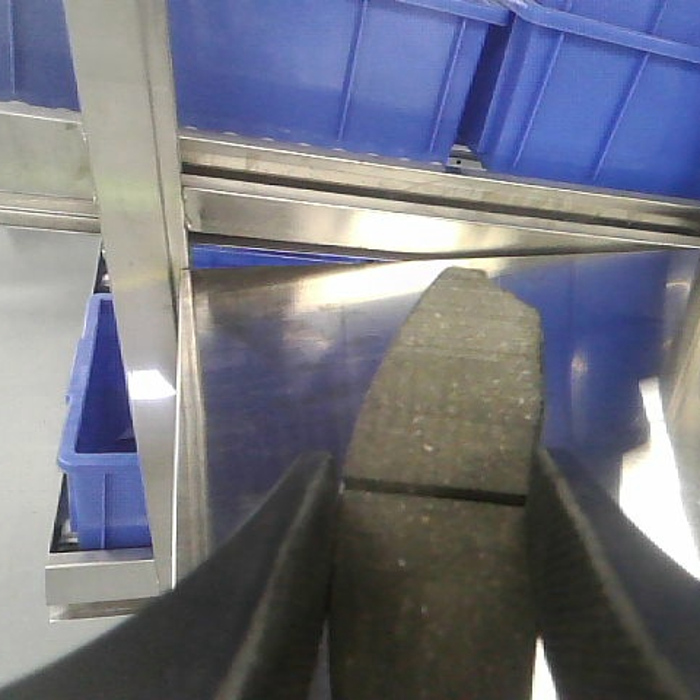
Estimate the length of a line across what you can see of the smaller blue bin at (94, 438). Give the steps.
Real span ≈ 26.8 cm
Edges: (79, 343), (113, 547)
Apparent span = √((113 - 79)² + (547 - 343)²) = 207 px
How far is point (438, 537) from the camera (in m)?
0.122
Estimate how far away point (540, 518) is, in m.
0.112
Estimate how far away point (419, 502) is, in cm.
12.2
